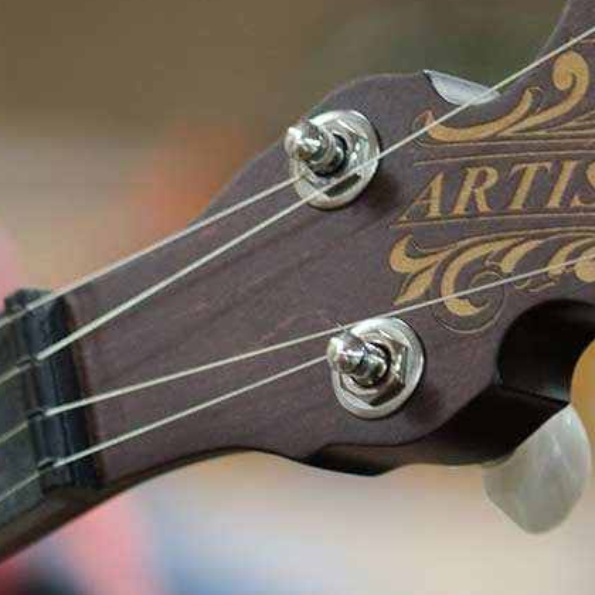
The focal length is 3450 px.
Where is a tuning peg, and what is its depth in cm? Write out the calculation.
Location: (543, 473)
Edges: (509, 517), (581, 420)
Span in pixels = √((581 - 509)² + (517 - 420)²) = 121 px
Real span ≈ 2.1 cm
Distance = focal length · real span / span in pixels = 3450 · 2.1 / 121 = 59.9 cm
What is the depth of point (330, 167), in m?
0.602
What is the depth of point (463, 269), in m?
0.585
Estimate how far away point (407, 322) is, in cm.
59.2
